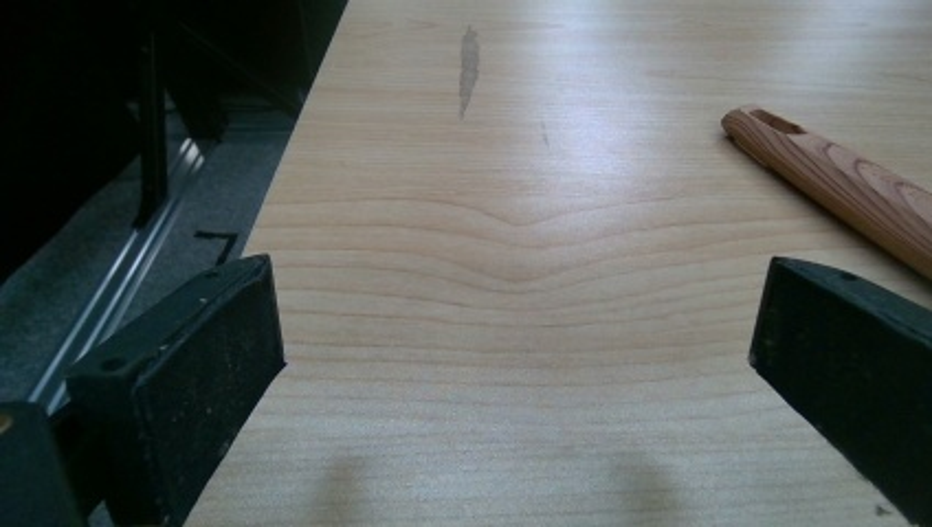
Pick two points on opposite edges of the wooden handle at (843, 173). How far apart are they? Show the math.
Actual size ≈ 1.9 cm
Endpoints: (823, 204), (856, 155)
Size in the image = √((856 - 823)² + (204 - 155)²) = 59 px
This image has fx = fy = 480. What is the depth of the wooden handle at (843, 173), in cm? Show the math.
Distance from the camera = focal length · actual size / size in the image = 480 · 1.9 / 59 = 15.5 cm
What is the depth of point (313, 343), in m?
0.136
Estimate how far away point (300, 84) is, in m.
1.356
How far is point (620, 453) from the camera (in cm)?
11.5
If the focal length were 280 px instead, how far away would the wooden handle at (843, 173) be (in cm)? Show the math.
Distance from the camera = focal length · actual size / size in the image = 280 · 1.9 / 59 = 9.0 cm
